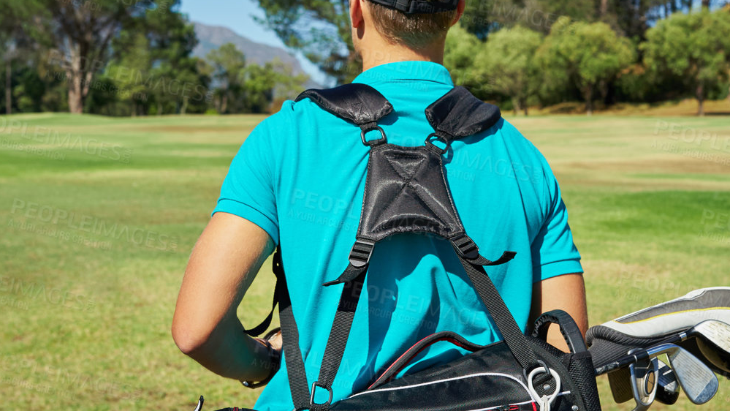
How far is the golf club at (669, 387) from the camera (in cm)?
178.4
